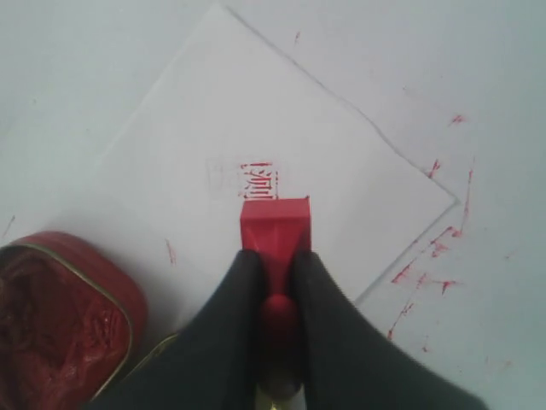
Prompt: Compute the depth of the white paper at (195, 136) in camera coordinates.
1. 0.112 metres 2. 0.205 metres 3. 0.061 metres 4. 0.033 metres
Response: 2. 0.205 metres

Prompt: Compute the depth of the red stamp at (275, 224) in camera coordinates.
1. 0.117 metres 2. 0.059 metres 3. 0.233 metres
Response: 1. 0.117 metres

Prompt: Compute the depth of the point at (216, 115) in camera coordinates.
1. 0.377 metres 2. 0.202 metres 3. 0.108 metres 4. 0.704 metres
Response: 2. 0.202 metres

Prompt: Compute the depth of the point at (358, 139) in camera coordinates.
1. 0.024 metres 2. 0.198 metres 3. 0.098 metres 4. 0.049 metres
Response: 2. 0.198 metres

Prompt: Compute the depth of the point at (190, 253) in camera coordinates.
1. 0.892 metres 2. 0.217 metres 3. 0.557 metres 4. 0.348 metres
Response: 2. 0.217 metres

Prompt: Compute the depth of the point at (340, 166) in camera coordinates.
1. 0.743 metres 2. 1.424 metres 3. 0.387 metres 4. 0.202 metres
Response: 4. 0.202 metres

